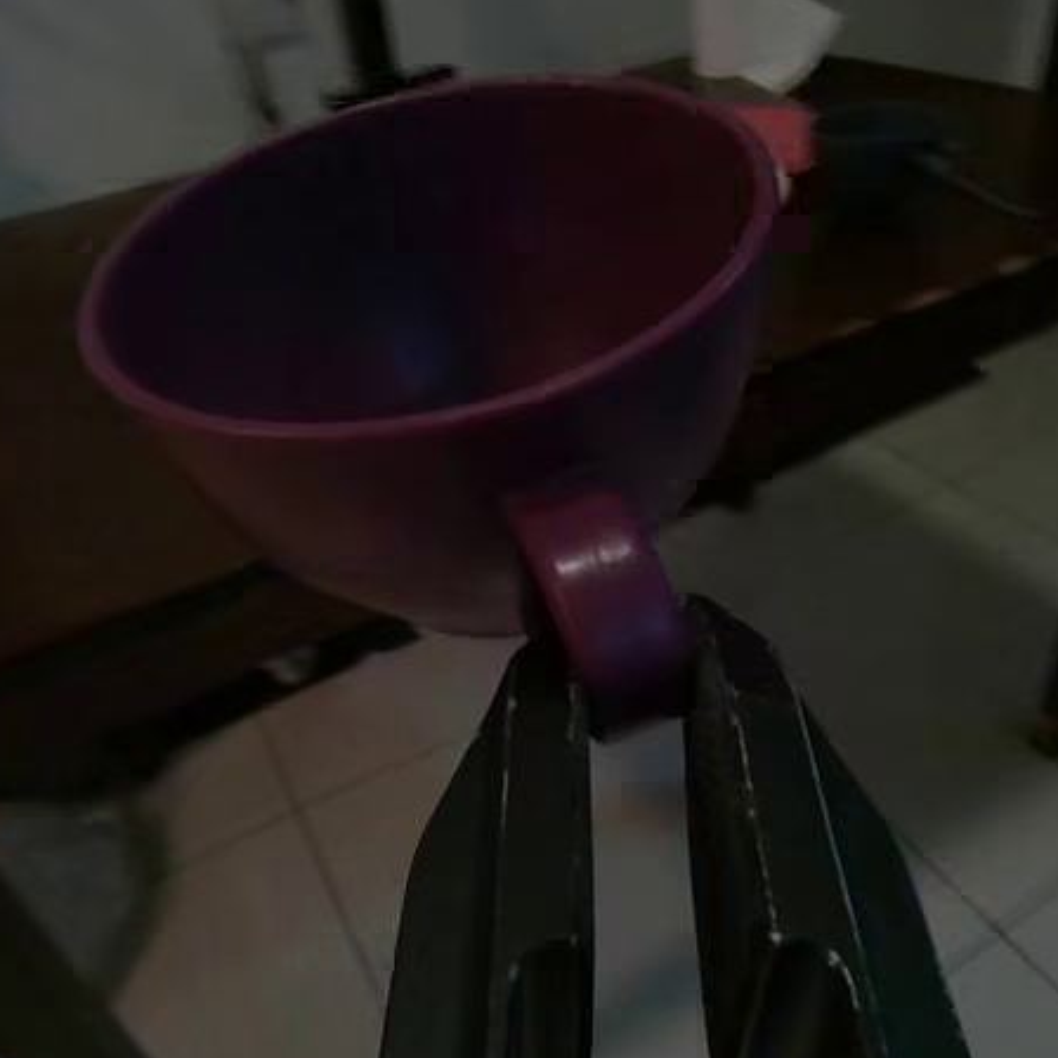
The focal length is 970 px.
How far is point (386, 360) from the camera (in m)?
0.18
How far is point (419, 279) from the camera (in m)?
0.17
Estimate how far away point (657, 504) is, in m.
0.12
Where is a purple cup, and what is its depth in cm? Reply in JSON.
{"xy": [438, 338], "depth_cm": 17.8}
